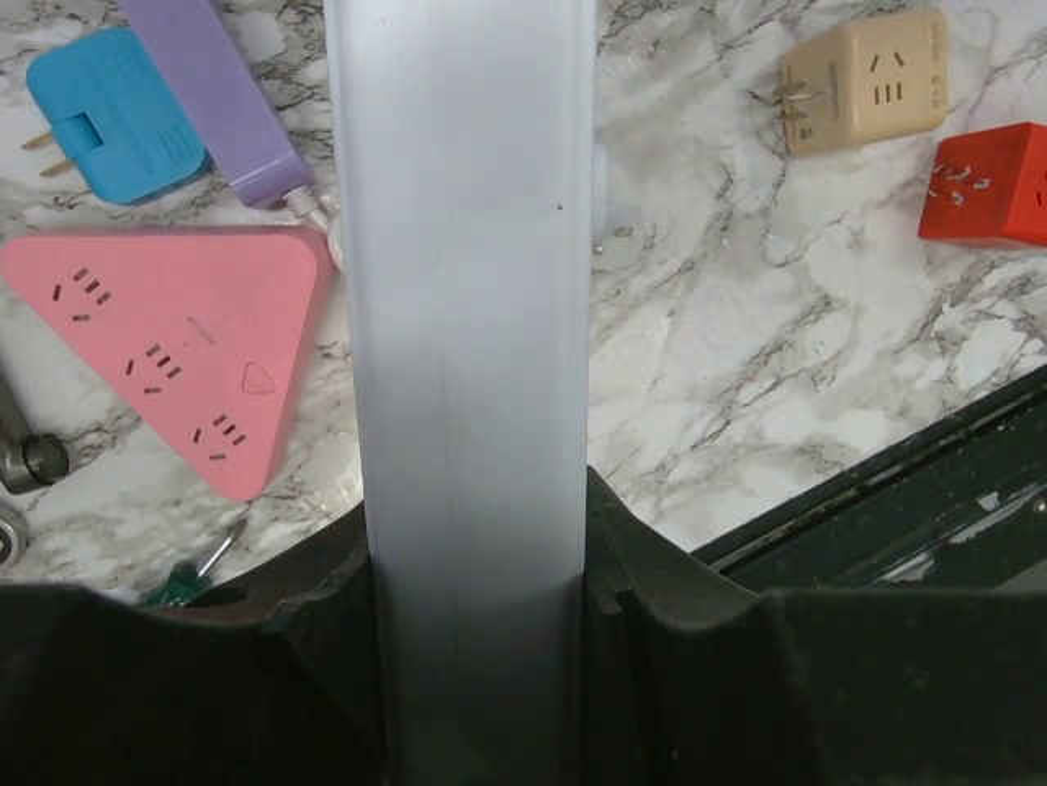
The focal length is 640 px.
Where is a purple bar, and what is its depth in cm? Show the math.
Location: (184, 33)
Opposite edges: (184, 110), (248, 70)
Apparent size = √((248 − 184)² + (110 − 70)²) = 75 px
Real size ≈ 3.0 cm
Distance from the camera = focal length × real size ÷ apparent size = 640 × 3.0 ÷ 75 = 25.6 cm
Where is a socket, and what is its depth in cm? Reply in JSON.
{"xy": [862, 82], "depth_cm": 30.4}
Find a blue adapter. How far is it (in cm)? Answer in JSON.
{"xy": [121, 130], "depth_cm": 27.8}
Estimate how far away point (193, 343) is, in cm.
28.5
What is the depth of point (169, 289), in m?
0.276
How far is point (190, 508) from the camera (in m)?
0.339
